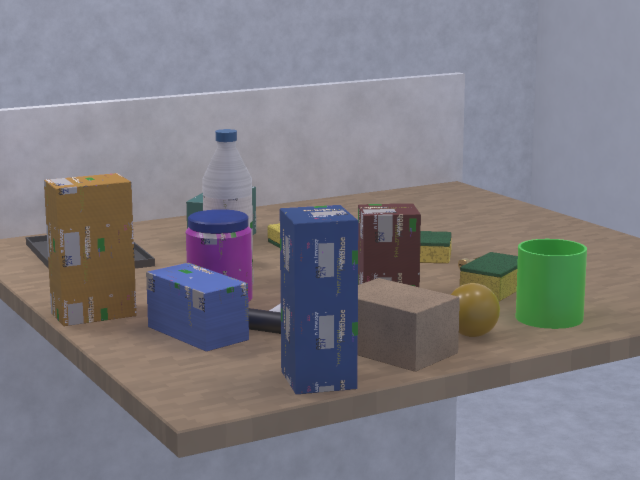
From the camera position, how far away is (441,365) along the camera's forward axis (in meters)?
1.539

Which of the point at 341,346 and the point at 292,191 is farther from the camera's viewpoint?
the point at 292,191

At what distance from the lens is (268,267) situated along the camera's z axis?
194.9 centimetres

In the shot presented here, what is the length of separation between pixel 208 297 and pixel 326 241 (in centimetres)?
22.3

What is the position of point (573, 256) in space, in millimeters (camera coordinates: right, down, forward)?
(318, 21, 1650)

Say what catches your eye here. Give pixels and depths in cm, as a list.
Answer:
- box (389,243): 175.7 cm

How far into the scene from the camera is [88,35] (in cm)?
507.6

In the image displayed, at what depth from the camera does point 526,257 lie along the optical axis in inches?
65.61

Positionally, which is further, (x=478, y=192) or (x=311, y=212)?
(x=478, y=192)

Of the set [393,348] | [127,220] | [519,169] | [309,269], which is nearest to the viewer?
[309,269]

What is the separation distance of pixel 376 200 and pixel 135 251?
0.529 meters

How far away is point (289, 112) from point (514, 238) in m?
0.478

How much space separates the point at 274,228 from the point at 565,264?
56.5 centimetres

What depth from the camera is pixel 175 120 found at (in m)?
2.220

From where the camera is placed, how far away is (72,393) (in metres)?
2.237

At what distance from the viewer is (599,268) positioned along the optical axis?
1.940m

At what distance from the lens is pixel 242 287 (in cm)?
160.5

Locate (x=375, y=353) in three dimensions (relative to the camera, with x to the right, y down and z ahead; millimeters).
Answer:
(65, 134, 1553)
